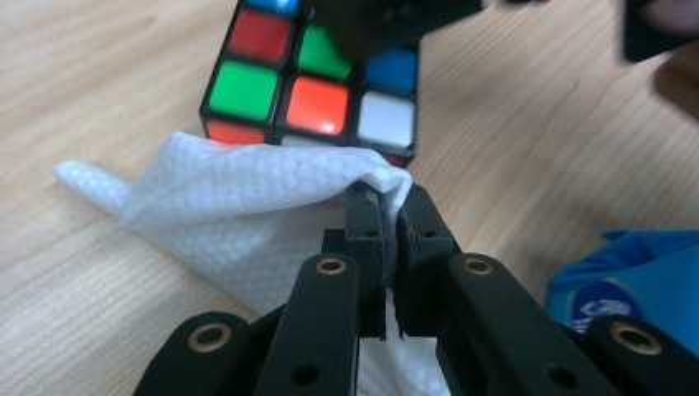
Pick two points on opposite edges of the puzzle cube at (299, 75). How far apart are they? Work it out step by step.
Real size: about 5.6 cm
Edges: (215, 65), (416, 91)
Apparent size = sqrt((416 - 215)^2 + (91 - 65)^2) = 203 px
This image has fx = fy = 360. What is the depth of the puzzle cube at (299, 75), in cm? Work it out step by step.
Distance = focal length * real size / apparent size = 360 * 5.6 / 203 = 9.9 cm
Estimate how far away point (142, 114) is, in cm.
14.0
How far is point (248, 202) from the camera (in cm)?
10.5
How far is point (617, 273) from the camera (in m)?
0.111
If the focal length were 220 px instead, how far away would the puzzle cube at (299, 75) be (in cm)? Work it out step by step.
Distance = focal length * real size / apparent size = 220 * 5.6 / 203 = 6.1 cm
